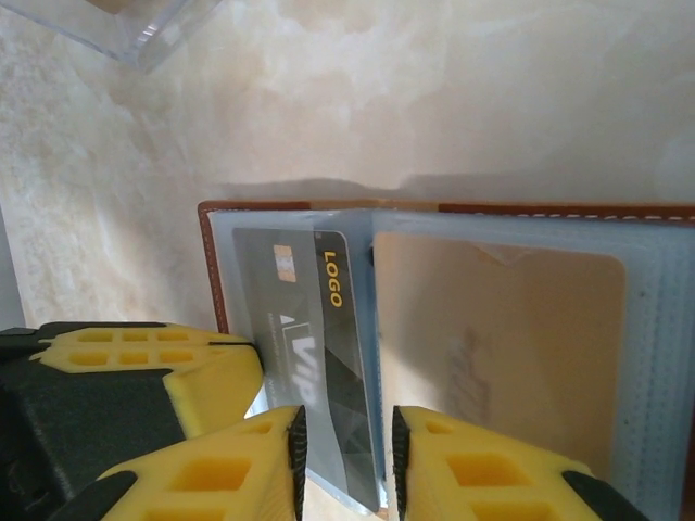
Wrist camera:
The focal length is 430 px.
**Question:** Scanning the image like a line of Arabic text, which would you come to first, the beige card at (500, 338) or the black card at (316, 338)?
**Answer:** the beige card

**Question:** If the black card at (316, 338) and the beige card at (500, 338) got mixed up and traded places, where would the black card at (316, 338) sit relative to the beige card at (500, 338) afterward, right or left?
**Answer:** right

